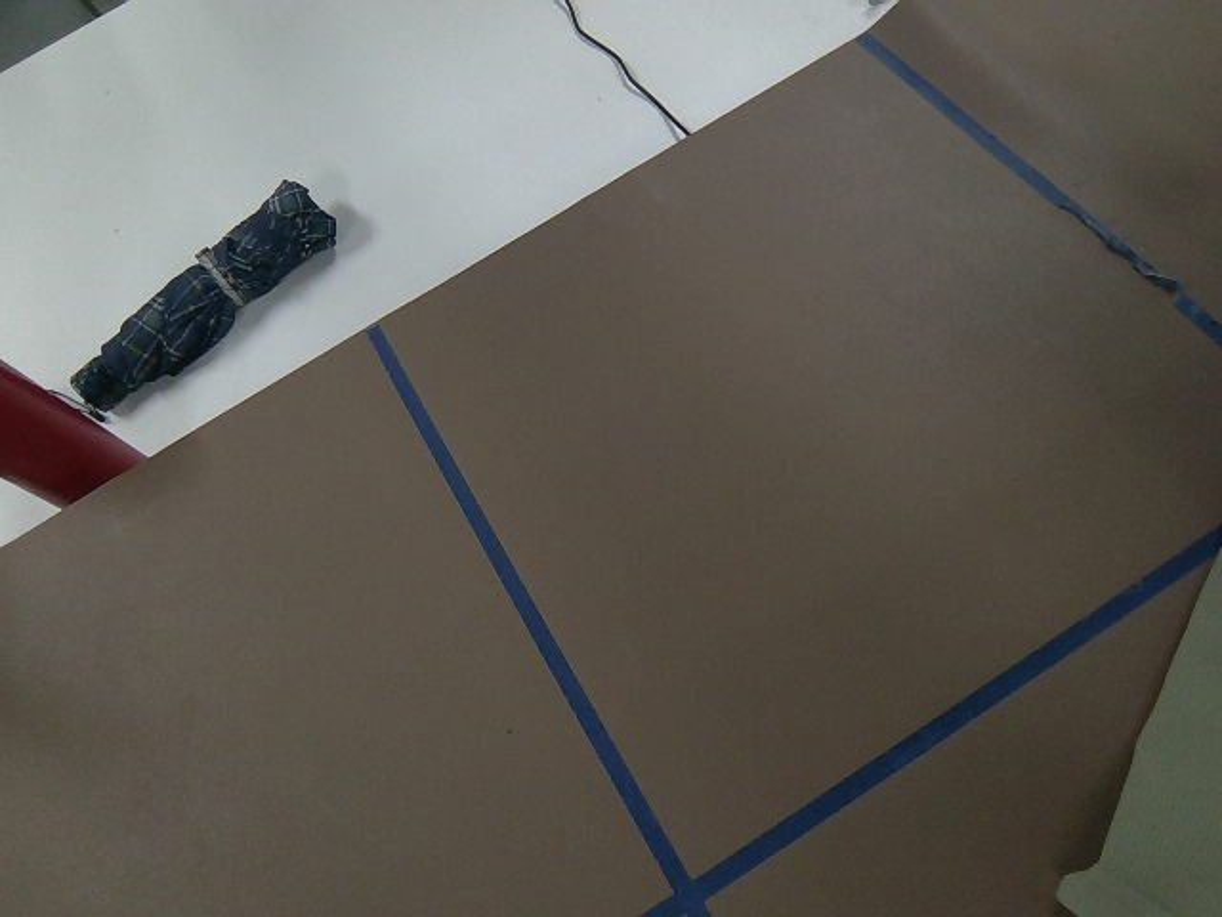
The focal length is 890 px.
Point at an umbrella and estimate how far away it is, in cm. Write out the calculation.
Location: (188, 316)
Opposite edges: (85, 401), (316, 207)
Span in pixels = √((316 − 85)² + (401 − 207)²) = 302 px
Actual span ≈ 24.6 cm
Distance = focal length × actual span ÷ span in pixels = 890 × 24.6 ÷ 302 = 72.5 cm
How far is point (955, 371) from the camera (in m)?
0.51
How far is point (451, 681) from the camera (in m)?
0.49
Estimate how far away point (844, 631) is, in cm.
45.8
